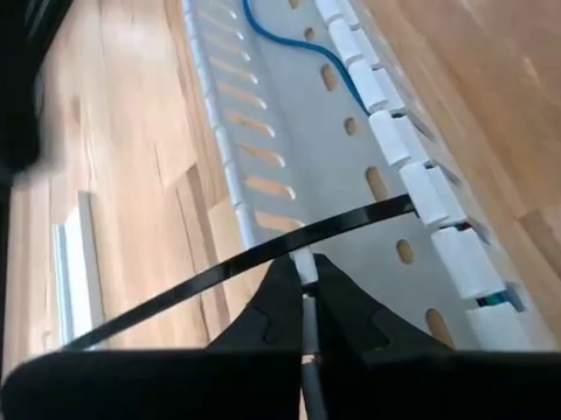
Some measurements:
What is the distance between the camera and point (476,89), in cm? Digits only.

14.0

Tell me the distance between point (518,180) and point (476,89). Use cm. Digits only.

3.7

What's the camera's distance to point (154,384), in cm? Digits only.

3.4

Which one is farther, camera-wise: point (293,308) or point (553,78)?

point (553,78)

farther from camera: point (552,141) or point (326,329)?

point (552,141)

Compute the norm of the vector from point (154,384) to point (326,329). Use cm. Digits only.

5.2

